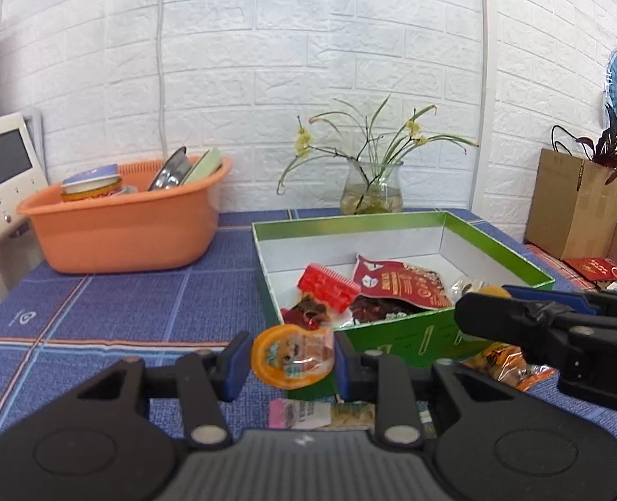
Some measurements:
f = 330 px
- What is the direct line distance between the green box at <403, 340> and the red packet at <328, 285> in cm?
- ~7.9 centimeters
- What is the direct line distance between the point at <226, 57> and the point at <423, 195> in cm?
- ~49.2 centimeters
- What is the direct line distance between the orange basin at <129, 221> and the point at <328, 303> in cm?
- ~26.0 centimeters
- What is the direct line distance between the point at <543, 225> and the orange bag at <505, 362> in cm?
- ~66.2 centimeters
- What is the direct line distance between the red nut bag at <403, 283> and the orange-rimmed jelly cup at <293, 356> in cm?
- ~23.3 centimeters
- What is the direct line distance between the point at <280, 359> and the point at <31, 210> in cm?
- ~40.4 centimeters
- Please tell me the depth of the red nut bag at <403, 283> as seen from the camera. Give it in cm.
- ~34.8 centimeters
- Tell me how far into the scene the orange basin at <129, 221> sits, measured from the camera. Give it in cm.
- ~35.6 centimeters
